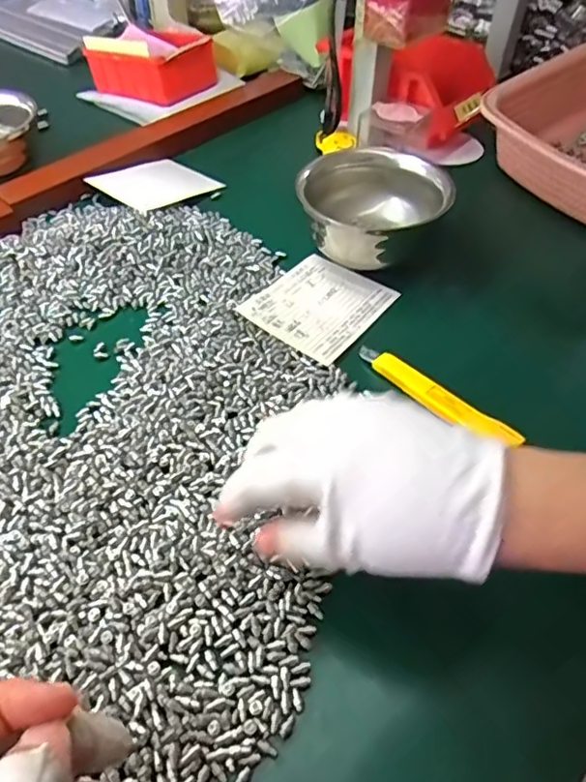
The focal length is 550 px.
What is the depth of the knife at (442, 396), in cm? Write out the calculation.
Edge pixels: (361, 346), (521, 446)
True span across the view ≈ 13.0 cm
Span in pixels = √((521 − 361)² + (446 − 346)²) = 189 px
Distance = focal length × true span ÷ span in pixels = 550 × 13.0 ÷ 189 = 37.8 cm
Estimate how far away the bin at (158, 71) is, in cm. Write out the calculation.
Edge pixels: (86, 61), (217, 68)
True span across the view ≈ 16.0 cm
Span in pixels = √((217 − 86)² + (68 − 61)²) = 131 px
Distance = focal length × true span ÷ span in pixels = 550 × 16.0 ÷ 131 = 67.2 cm
